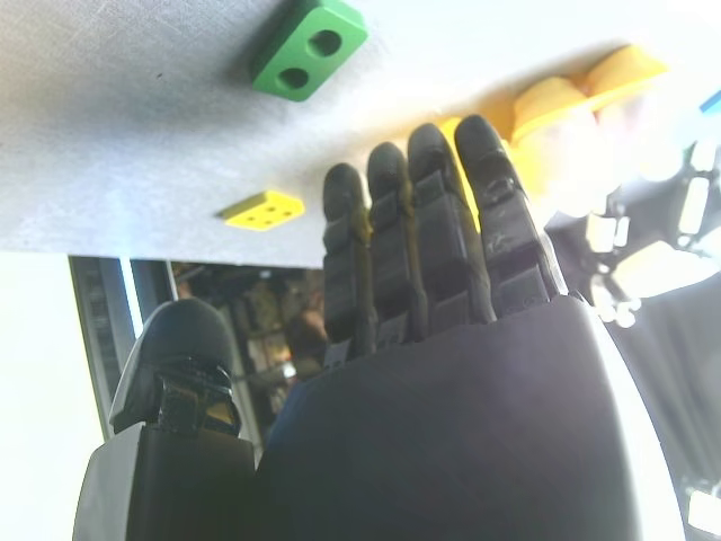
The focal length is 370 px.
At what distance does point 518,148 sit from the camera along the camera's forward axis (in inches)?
8.29

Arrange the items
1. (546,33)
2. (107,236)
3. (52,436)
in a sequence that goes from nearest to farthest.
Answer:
(546,33), (107,236), (52,436)

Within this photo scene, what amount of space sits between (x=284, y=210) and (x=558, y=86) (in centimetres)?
18.0

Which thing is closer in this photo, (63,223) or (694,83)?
(63,223)

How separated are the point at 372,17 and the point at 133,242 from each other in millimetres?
208

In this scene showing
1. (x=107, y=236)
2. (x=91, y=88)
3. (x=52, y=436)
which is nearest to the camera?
(x=91, y=88)

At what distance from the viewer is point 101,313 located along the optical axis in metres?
0.39

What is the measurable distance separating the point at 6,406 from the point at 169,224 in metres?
0.27

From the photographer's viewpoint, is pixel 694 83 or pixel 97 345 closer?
pixel 694 83

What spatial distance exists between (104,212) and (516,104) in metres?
0.24

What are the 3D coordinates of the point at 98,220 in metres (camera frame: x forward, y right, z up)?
(0.206, -0.161, 0.038)

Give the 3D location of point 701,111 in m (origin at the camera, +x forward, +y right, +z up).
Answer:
(0.306, 0.266, 0.149)

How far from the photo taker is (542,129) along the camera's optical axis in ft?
0.64

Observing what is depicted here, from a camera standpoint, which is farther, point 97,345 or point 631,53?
point 97,345

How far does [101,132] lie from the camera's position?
0.14m

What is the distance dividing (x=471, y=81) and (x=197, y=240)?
0.21 metres

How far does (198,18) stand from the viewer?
0.11m

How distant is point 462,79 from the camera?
0.593ft

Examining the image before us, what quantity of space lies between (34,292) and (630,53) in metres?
0.51

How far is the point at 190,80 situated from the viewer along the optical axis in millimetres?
134

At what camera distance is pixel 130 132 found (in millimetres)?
149

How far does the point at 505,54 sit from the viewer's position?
172mm

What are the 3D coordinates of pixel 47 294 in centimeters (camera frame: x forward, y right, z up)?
(36.2, -33.6, -0.6)
